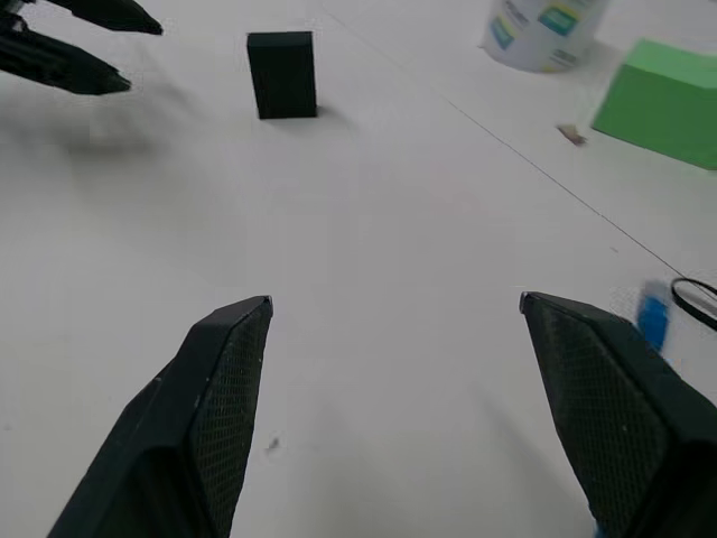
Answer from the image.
**Question:** What is the distance between the camera and the spot at (711, 290)? Roughly is fine.
**Answer:** roughly 23 centimeters

**Question:** distance camera the spot at (154, 24)
Roughly is fine.
**Answer:** roughly 29 centimeters

**Question:** What's the camera's distance to the spot at (213, 396)? Roughly is fine.
**Answer:** roughly 7 centimeters

**Question:** Let me know the depth of the spot at (614, 418). Roughly is fine.
**Answer:** roughly 7 centimeters

**Question:** distance from camera to the spot at (231, 334)? Roughly is fine.
**Answer:** roughly 8 centimeters

**Question:** For this image, determine the depth of the spot at (473, 411). Roughly is fine.
**Answer:** roughly 15 centimeters

**Question:** What depth would a depth sensor at the camera report for the spot at (605, 451)? Roughly is fine.
**Answer:** roughly 7 centimeters

**Question:** Distance, the spot at (213, 396) to the spot at (614, 418)? Roughly is fine.
**Answer:** roughly 6 centimeters

